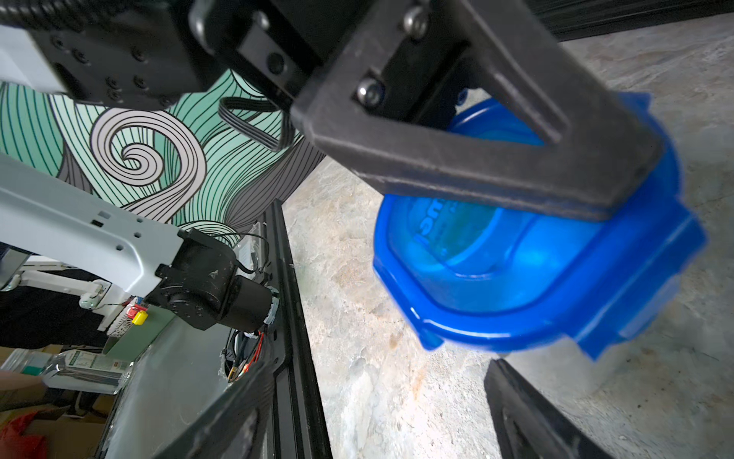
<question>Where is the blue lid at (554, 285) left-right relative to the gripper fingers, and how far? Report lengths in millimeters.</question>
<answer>46 mm right</answer>
